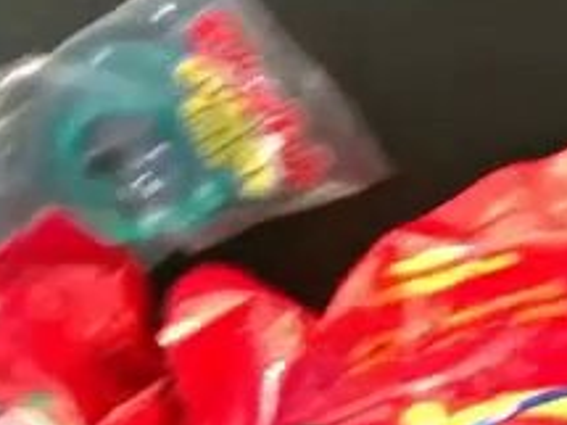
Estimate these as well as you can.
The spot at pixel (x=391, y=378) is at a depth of 105 millimeters.
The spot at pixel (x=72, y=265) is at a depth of 113 millimeters.
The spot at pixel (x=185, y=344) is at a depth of 111 millimeters.
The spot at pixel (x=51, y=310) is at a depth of 111 millimeters.
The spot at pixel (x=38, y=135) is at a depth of 115 millimeters.
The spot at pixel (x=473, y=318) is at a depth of 104 millimeters.
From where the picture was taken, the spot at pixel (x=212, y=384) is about 110 millimeters away.
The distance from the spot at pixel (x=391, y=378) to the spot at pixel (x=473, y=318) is 13 millimeters.
